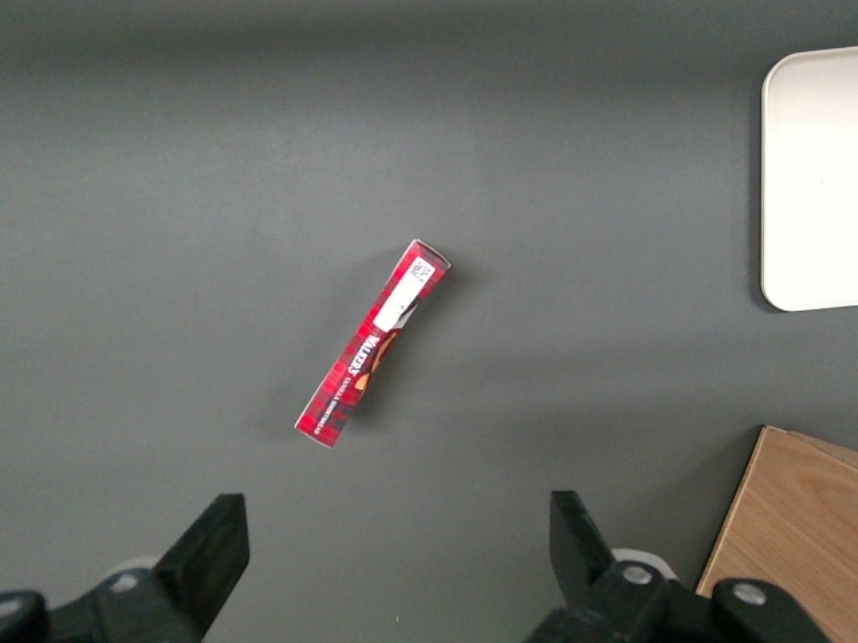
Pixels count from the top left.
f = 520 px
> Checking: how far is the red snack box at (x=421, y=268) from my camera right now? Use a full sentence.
Seen from the camera, the red snack box at (x=421, y=268) lies at a depth of 47.3 cm.
